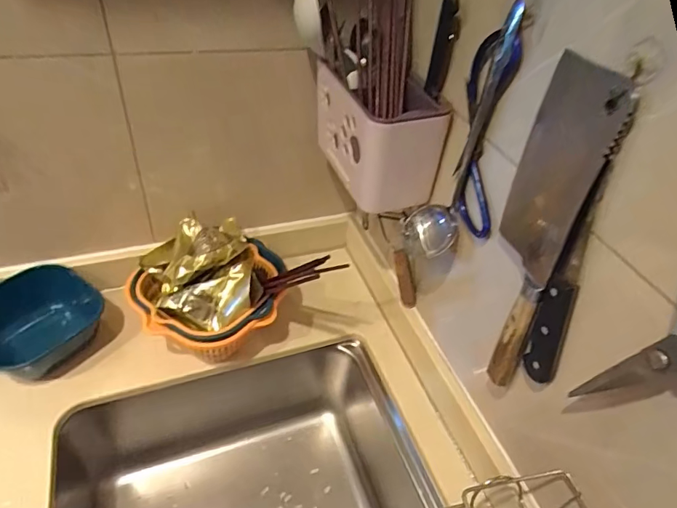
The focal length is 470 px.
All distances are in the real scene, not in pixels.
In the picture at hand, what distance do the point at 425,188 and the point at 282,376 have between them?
410 mm

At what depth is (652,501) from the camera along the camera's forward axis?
373mm

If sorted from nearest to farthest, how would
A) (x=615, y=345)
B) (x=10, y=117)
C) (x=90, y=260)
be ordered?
(x=615, y=345)
(x=10, y=117)
(x=90, y=260)

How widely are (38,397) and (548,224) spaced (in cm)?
64.7

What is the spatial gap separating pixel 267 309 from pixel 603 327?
393 mm

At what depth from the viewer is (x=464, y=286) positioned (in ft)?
1.828

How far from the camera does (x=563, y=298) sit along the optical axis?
0.399 meters

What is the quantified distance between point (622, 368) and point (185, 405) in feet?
2.037

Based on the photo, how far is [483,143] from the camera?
1.563ft

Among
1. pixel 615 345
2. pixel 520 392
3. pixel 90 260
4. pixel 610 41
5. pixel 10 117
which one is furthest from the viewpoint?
pixel 90 260

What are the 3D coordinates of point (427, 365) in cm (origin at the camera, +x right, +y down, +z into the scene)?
(12.6, 15.7, 65.8)

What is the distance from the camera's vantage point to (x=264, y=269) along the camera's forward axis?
2.297 ft

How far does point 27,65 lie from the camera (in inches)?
20.40

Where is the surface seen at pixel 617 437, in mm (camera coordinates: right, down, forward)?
(232, 153, 388)

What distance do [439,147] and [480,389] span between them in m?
0.296

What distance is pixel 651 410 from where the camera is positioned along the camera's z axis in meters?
0.354

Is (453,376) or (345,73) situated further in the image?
(453,376)

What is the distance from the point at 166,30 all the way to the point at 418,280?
1.705 feet

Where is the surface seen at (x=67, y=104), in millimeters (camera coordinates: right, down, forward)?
(-334, -185, 578)

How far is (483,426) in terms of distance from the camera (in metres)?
0.570

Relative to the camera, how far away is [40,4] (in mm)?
483

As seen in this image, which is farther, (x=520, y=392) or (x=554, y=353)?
(x=520, y=392)

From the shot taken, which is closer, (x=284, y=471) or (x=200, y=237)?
(x=200, y=237)
